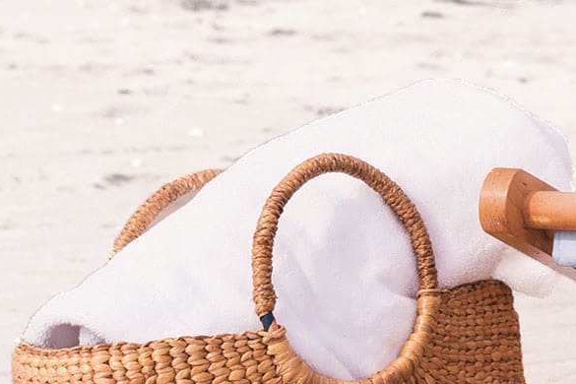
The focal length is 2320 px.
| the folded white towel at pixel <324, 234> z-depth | 1.78 metres |
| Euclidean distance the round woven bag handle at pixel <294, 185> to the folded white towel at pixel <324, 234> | 0.07 metres |
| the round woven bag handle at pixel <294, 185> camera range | 1.73 metres |
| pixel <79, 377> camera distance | 1.71 metres |
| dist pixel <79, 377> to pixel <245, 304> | 0.14 metres |
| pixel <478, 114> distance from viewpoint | 1.86 metres |
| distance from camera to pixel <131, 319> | 1.73 metres |
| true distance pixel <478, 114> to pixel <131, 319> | 0.34 metres |
